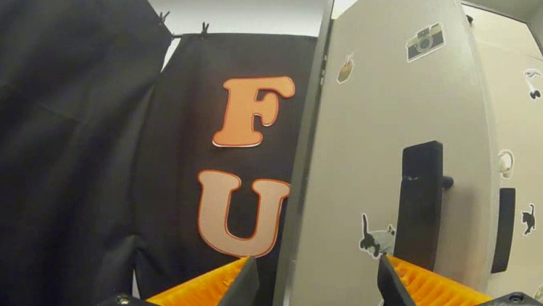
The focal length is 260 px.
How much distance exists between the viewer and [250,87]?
0.917 m

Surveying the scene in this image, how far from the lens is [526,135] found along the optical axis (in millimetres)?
258

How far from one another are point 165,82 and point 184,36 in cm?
33.5

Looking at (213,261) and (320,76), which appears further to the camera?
(213,261)

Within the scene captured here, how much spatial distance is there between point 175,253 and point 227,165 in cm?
41.7

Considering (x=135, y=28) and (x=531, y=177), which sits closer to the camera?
(x=531, y=177)

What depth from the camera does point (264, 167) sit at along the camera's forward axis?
32.56 inches

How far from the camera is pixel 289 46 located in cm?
95.3

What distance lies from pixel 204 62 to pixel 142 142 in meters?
0.459

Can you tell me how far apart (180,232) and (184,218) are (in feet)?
0.216

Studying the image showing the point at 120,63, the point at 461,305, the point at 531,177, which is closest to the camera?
the point at 461,305

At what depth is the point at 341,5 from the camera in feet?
1.387

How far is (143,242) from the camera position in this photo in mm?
765

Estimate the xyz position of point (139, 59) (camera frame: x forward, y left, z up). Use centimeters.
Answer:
(80.3, 50.8, 37.2)

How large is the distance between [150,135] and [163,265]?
52.3 centimetres

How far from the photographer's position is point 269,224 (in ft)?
2.597

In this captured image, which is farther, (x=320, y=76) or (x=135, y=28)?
(x=135, y=28)

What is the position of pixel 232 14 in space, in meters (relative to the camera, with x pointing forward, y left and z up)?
(1.448, 0.301, 1.014)

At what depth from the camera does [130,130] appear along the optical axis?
2.584 feet

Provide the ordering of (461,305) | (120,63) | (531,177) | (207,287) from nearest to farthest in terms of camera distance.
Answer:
(461,305) → (207,287) → (531,177) → (120,63)

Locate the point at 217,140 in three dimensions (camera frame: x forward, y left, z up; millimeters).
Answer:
(878, 188, 48)

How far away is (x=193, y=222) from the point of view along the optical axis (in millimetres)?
832

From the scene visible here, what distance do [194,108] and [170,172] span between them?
11.12 inches
